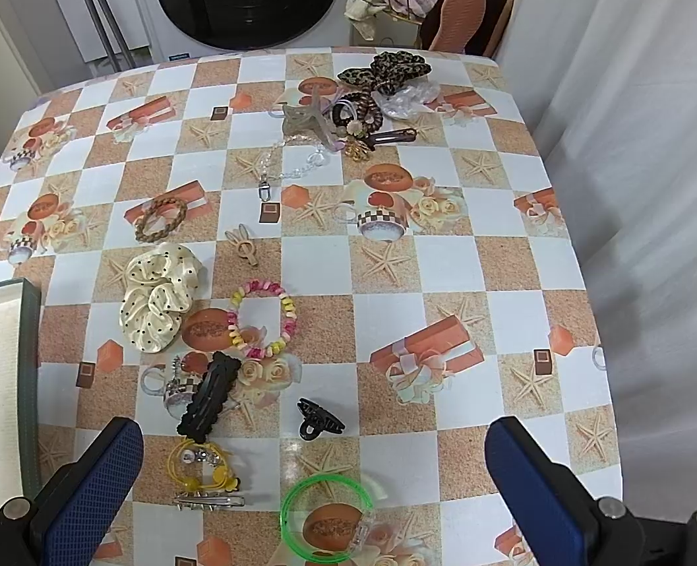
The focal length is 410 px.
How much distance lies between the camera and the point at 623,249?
52.6 centimetres

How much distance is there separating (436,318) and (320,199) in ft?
0.559

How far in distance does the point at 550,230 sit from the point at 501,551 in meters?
0.340

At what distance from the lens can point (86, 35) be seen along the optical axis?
87.5 cm

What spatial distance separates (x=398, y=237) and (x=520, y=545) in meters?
0.319

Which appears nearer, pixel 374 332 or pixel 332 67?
pixel 374 332

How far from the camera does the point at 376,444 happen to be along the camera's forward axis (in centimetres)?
32.0

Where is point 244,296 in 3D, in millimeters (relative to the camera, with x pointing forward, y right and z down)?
(369, -97, 12)

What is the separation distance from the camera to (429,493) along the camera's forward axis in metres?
0.304

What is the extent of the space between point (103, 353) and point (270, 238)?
0.664ft

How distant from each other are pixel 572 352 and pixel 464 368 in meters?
0.124

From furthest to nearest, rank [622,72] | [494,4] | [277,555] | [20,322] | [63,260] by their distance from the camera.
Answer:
[494,4] > [622,72] > [63,260] > [20,322] > [277,555]

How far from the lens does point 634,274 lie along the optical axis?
51.1 centimetres

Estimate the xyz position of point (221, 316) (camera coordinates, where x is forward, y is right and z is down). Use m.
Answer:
(0.359, -0.116, 0.031)

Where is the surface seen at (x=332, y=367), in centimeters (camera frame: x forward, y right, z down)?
(34.7, -1.4, 7.3)

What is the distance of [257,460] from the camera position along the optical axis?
1.008ft

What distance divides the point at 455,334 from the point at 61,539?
0.349m

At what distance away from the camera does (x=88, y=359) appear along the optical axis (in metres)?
0.331

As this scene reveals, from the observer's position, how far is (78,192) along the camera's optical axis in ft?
1.364

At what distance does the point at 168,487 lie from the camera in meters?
0.289

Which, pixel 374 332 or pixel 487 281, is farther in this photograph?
pixel 487 281

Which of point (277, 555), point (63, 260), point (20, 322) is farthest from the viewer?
point (63, 260)

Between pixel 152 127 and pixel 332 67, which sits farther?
pixel 332 67
